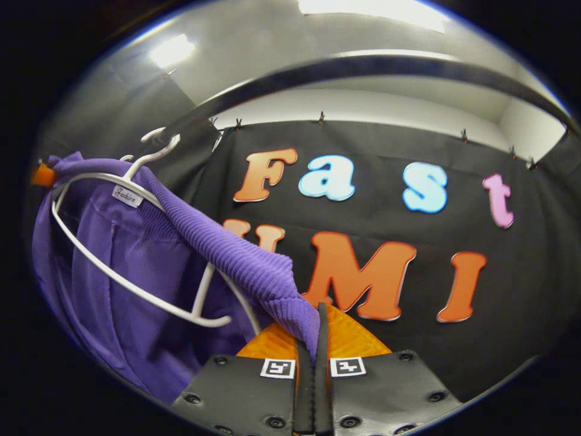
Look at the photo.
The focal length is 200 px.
**Question:** The surface at (168,269) vs the surface at (451,150): is the first one nearer the camera? Answer yes or no.
**Answer:** Yes

**Question:** Give the 3D distance separating the surface at (451,150) and the surface at (411,301). Report lengths in centimeters. Round it.
**Answer:** 84 cm

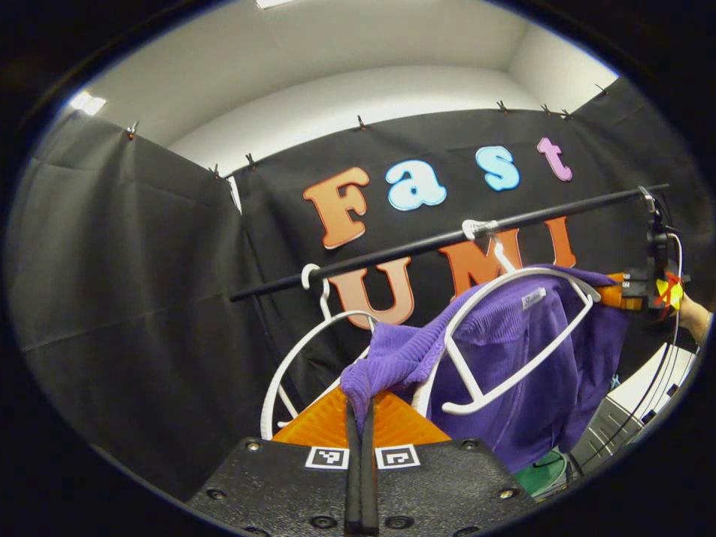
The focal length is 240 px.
**Question:** The surface at (421,189) vs the surface at (202,310): is the first one nearer the camera? Answer yes or no.
**Answer:** No

**Question:** Give the 3D distance separating the surface at (359,185) and the surface at (260,188). Report lengths in centimeters. Round it.
**Answer:** 43 cm

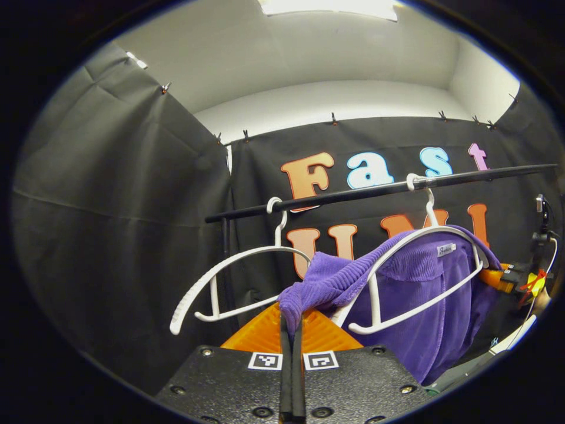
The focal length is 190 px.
**Question:** The surface at (145,307) vs the surface at (303,81): is the first one nearer the camera? Answer yes or no.
**Answer:** Yes

**Question:** Give the 3D distance separating the surface at (416,169) and the surface at (259,262). Report lengths in centimeters. Round it.
**Answer:** 99 cm

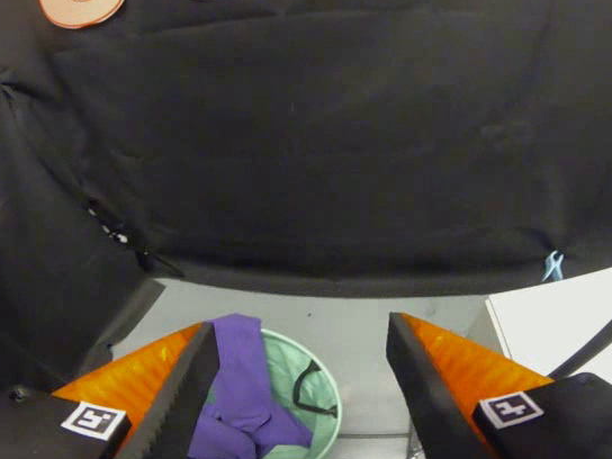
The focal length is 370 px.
**Question:** The surface at (537,362) vs the surface at (540,383): is the first one nearer the camera? Answer yes or no.
**Answer:** No

**Question:** Give the 3D distance separating the surface at (178,33) and the surface at (219,185). Report lengths in centimeters. Round it.
**Answer:** 48 cm

